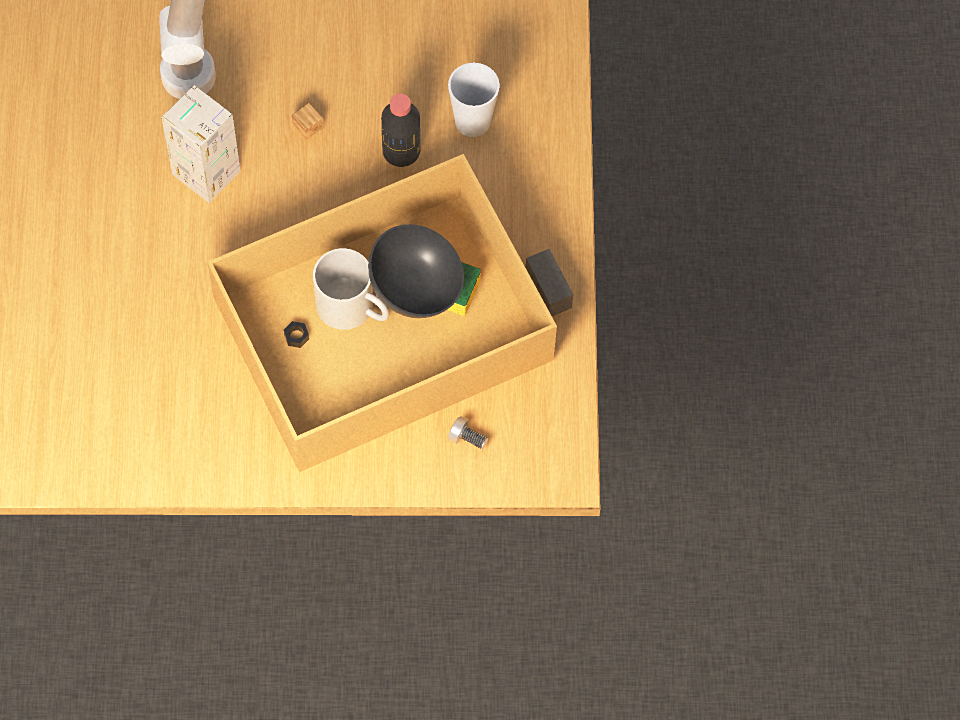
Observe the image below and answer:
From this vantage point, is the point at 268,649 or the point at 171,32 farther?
the point at 268,649

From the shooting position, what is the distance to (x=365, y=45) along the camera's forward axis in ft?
13.429

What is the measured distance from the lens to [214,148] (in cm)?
386.8

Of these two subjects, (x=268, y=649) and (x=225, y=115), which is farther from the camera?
(x=268, y=649)

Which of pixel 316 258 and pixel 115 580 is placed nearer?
pixel 316 258

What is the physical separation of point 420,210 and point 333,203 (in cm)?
12.9

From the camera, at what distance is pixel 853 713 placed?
4639 mm

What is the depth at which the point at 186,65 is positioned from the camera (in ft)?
13.078

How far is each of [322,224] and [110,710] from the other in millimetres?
1166

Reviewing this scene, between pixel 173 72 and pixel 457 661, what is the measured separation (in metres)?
1.215

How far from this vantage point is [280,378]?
12.698 feet

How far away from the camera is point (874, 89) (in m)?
5.125

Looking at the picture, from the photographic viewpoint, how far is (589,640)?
15.364ft

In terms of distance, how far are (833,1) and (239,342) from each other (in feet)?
5.967

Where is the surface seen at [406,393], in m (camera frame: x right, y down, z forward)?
(-0.101, 0.046, 3.743)

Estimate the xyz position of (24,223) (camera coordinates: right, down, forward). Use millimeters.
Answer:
(-666, -200, 3965)

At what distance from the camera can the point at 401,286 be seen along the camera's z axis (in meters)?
3.858
